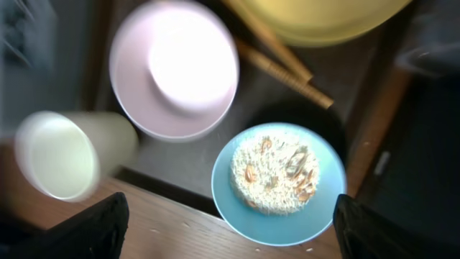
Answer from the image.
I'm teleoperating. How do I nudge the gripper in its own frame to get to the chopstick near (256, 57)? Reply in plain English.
The fingertips will meet the chopstick near (256, 57) after a gripper-frame move of 2.8 cm right, 3.8 cm up and 17.4 cm forward.
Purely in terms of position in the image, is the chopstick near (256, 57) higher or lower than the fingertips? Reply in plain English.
In the image, the chopstick near (256, 57) appears higher than the fingertips.
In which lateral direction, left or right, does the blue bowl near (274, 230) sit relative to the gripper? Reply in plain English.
I'm going with right.
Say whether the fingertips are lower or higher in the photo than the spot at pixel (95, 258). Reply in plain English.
The fingertips are higher in the photo.
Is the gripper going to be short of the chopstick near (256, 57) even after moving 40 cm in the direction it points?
No.
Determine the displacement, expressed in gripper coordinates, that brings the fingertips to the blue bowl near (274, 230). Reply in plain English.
It's 4.7 cm right, 12.4 cm down and 10.3 cm forward.
